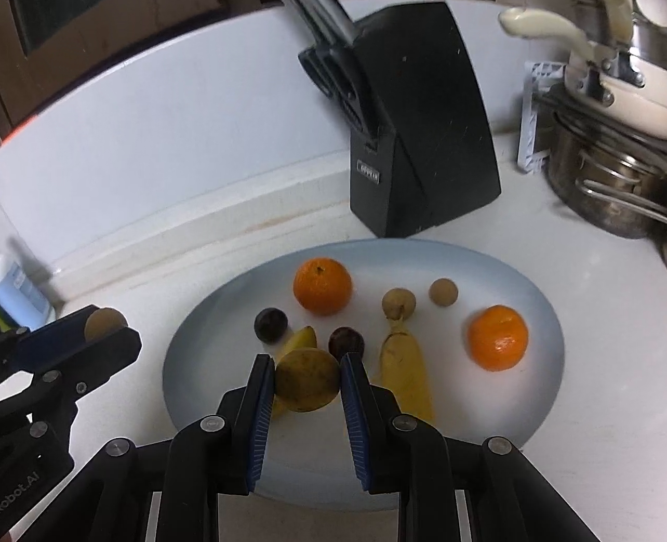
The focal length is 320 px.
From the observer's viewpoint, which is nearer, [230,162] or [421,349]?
[421,349]

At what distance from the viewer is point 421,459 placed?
0.065 metres

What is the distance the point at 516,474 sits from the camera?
5.7 centimetres

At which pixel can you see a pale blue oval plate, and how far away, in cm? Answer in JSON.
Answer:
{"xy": [546, 389], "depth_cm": 17.0}

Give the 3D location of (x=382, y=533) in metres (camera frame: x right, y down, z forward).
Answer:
(0.033, 0.155, 0.141)

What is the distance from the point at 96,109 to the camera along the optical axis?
239 millimetres

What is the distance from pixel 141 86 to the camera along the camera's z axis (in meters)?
0.245

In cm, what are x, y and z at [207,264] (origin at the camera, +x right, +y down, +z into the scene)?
(-14.6, -0.8, 35.3)

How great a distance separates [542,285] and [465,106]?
0.587 ft

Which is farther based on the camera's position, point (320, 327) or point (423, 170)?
point (423, 170)

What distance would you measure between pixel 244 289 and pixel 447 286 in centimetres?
17.7

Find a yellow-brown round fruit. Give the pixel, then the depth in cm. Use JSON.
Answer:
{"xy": [308, 380], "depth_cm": 11.5}

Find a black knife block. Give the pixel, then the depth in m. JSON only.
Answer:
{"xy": [421, 124], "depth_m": 0.247}

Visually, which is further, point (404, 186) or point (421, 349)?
point (404, 186)

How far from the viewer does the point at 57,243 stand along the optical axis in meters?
0.313

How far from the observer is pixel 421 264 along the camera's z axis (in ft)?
0.910

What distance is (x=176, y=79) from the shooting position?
0.254 m

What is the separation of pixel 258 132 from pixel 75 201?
0.245 meters

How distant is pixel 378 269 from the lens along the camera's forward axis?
0.286 m

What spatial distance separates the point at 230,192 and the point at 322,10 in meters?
0.236
